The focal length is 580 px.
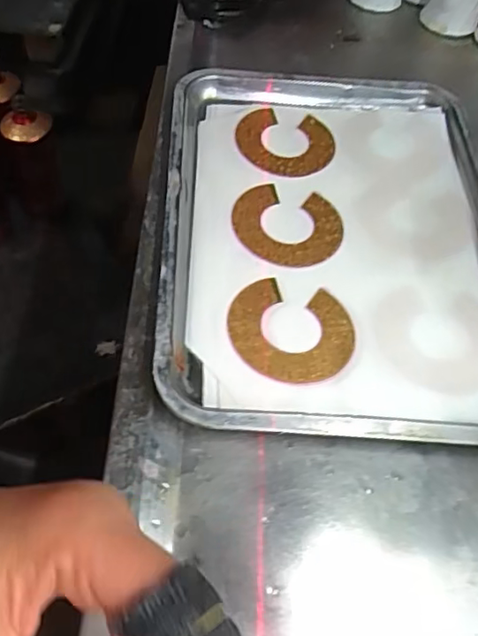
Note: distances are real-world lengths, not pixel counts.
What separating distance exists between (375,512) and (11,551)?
24.0 cm

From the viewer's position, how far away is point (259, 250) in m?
0.439

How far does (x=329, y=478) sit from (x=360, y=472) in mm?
20

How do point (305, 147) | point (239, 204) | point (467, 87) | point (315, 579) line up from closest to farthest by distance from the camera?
point (315, 579) < point (239, 204) < point (305, 147) < point (467, 87)

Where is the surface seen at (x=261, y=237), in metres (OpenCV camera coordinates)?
(0.016, -0.061, 0.445)

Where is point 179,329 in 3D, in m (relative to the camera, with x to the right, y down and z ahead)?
(-0.040, 0.008, 0.380)

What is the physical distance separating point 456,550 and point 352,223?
245mm

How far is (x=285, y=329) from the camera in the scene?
0.399 m

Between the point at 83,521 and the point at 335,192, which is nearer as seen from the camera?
the point at 83,521

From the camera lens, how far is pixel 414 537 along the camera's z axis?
1.122 feet

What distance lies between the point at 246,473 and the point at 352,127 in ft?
1.101

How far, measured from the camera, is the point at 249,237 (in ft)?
1.449

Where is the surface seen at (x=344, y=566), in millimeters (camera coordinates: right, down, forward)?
(57, 138, 327)

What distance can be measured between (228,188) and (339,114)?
15.2 centimetres

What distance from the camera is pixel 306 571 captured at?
0.321 m

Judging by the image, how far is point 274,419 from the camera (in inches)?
13.61

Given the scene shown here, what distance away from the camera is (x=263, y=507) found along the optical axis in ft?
1.101

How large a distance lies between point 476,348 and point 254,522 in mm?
196

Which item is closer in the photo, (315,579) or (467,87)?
(315,579)

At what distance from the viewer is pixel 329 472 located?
0.353m

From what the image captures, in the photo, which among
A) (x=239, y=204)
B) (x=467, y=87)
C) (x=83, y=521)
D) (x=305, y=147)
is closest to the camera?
(x=83, y=521)

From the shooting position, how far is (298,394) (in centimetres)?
36.7
